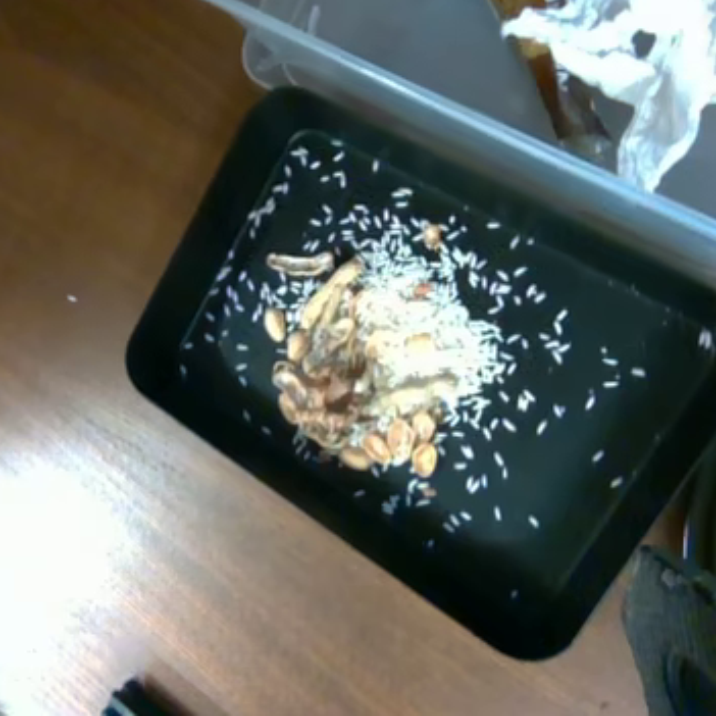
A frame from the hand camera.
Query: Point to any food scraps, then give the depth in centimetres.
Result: (368, 370), 36 cm
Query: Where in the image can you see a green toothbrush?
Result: I can't answer that: there isn't a green toothbrush in the photo.
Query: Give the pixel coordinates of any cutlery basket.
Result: I can't spot any cutlery basket.
